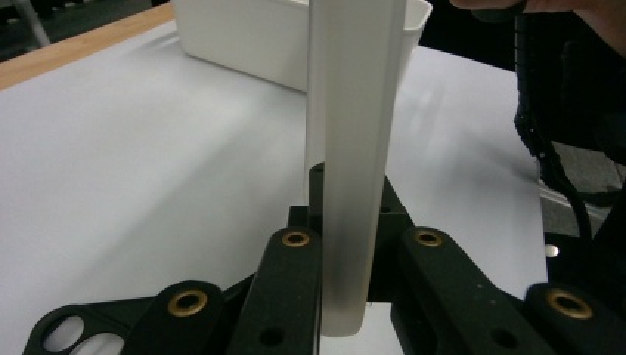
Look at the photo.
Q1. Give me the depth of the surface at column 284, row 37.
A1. Somewhere near 31.7 centimeters.

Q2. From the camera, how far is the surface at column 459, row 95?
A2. 39.3 centimeters.

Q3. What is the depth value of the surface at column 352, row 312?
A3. It's roughly 8.4 centimeters from the lens.

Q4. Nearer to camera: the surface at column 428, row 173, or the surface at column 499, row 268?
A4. That's the surface at column 499, row 268.

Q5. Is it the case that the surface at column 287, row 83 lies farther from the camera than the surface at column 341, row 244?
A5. Yes.

